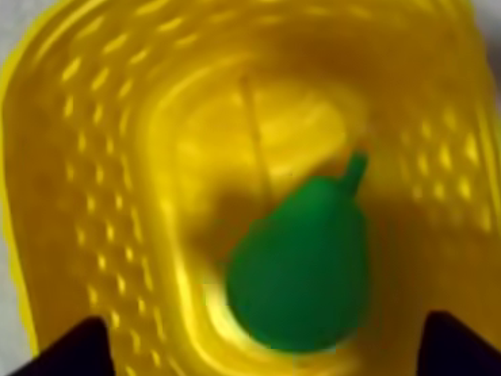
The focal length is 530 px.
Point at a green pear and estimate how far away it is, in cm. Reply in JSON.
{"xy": [299, 264], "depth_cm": 25.4}
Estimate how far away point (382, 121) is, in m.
0.247
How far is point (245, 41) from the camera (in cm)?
25.1
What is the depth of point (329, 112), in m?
0.265
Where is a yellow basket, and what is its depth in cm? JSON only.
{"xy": [73, 162], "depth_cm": 21.8}
